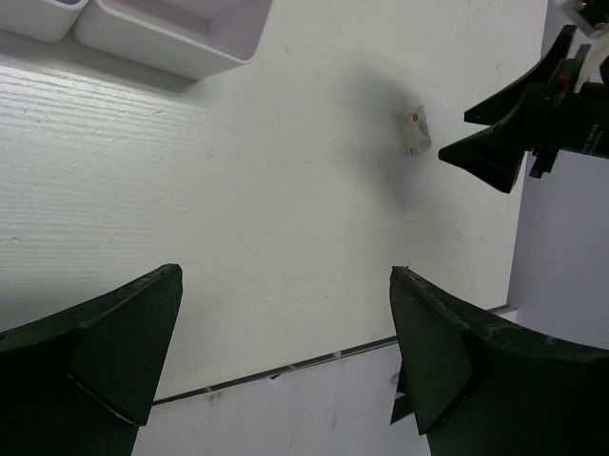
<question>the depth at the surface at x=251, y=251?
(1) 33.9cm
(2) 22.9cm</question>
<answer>(1) 33.9cm</answer>
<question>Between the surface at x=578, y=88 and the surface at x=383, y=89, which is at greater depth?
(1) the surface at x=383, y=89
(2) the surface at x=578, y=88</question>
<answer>(1) the surface at x=383, y=89</answer>
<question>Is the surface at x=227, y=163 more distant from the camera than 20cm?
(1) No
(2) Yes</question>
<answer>(2) Yes</answer>
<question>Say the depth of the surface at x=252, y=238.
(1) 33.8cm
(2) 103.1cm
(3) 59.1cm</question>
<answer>(1) 33.8cm</answer>
